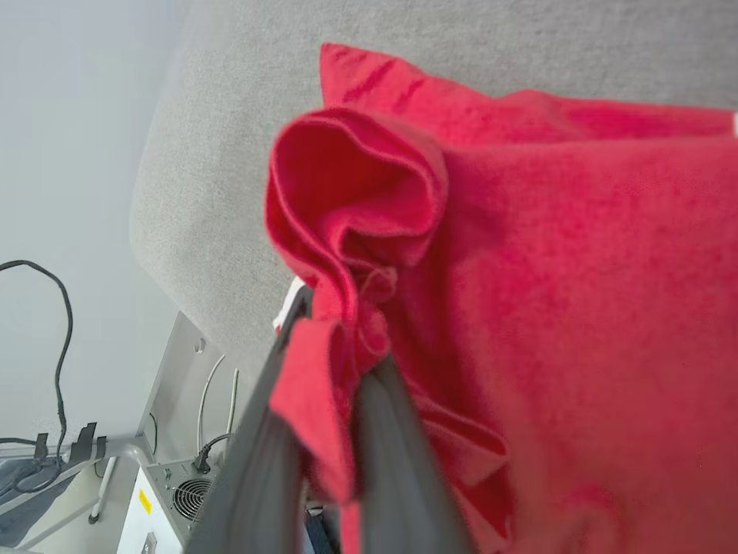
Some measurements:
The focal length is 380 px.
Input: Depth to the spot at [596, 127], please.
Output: 0.13 m.
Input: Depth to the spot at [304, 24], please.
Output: 0.25 m.
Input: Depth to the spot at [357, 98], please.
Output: 0.16 m.
